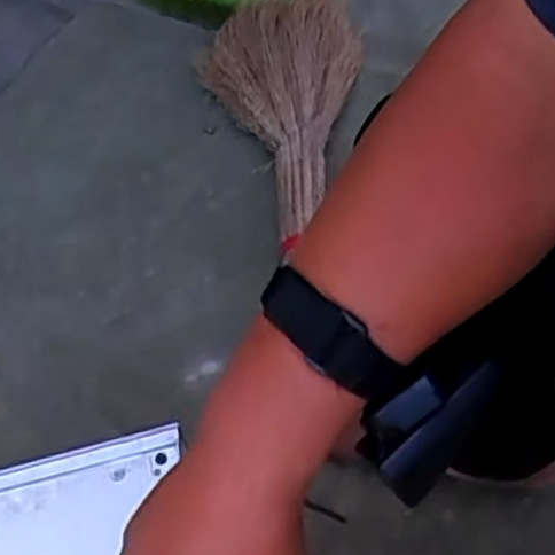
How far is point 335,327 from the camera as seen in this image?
1.076 ft

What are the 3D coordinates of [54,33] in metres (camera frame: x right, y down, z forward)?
(-0.358, -0.390, 1.249)

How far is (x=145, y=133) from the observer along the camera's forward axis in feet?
3.47

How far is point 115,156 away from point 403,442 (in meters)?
0.77

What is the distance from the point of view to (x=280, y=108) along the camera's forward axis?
1.02 meters

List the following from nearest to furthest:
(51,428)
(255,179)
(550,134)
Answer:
1. (550,134)
2. (51,428)
3. (255,179)

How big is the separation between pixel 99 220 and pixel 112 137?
130mm

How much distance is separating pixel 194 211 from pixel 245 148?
103 mm

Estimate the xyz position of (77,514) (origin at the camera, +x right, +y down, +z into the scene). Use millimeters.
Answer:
(-119, 139, 489)

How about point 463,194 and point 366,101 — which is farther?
point 366,101

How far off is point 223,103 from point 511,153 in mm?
774

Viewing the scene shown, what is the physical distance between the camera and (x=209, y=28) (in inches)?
44.97

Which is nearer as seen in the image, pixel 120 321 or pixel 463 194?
pixel 463 194

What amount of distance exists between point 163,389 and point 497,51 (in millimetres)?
631

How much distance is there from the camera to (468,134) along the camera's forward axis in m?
0.31

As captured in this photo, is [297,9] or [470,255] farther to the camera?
[297,9]

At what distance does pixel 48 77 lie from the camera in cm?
114.0

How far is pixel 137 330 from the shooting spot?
901mm

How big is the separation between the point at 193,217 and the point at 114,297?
135 millimetres

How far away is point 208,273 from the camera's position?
3.009ft

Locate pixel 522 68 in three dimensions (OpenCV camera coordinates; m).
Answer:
(0.091, -0.078, 0.295)

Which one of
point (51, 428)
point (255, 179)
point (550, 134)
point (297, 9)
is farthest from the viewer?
point (297, 9)

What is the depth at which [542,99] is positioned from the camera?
0.30 meters
